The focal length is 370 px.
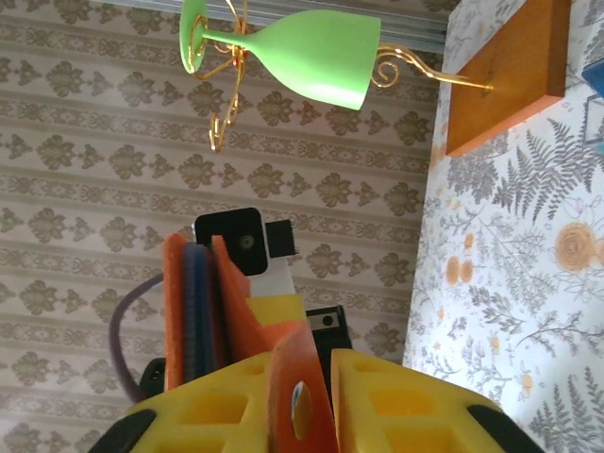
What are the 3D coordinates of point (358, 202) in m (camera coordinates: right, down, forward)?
(0.105, -0.047, 0.730)

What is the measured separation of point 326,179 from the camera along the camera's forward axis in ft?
2.383

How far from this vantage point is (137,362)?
72.4cm

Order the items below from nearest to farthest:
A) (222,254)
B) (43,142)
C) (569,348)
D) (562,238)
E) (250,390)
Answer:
(250,390)
(222,254)
(569,348)
(562,238)
(43,142)

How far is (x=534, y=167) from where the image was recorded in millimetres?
360

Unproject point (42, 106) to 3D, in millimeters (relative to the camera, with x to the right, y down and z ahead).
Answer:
(-507, -232, 705)

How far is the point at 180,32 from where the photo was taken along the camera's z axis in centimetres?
31.1

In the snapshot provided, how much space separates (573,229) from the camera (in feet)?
0.987

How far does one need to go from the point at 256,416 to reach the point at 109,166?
76.3 cm

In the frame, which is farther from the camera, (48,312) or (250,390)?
(48,312)

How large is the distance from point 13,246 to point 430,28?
908 millimetres

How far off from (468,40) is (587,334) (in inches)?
17.99

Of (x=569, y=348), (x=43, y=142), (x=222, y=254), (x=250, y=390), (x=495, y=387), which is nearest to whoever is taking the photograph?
(x=250, y=390)

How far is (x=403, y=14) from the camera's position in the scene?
678mm

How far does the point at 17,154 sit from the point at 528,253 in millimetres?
866

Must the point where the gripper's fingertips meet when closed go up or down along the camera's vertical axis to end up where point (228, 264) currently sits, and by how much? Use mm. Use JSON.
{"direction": "up", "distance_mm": 25}

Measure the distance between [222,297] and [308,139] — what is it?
65.2 cm

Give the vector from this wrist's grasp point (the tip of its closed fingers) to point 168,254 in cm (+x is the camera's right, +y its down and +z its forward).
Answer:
(-3.7, -2.8, 0.3)

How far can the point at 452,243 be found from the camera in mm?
521

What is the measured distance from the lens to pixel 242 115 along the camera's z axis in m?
0.716

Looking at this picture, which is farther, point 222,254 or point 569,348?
point 569,348

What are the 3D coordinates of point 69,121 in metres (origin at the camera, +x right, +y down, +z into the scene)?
(-0.457, -0.203, 0.707)

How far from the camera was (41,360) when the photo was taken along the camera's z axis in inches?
28.39

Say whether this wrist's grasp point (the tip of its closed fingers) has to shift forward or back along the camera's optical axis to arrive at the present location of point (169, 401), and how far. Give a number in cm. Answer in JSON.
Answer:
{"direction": "back", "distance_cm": 2.7}

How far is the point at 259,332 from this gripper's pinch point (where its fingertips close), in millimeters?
16

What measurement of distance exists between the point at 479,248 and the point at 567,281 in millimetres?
147

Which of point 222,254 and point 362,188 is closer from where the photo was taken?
point 222,254
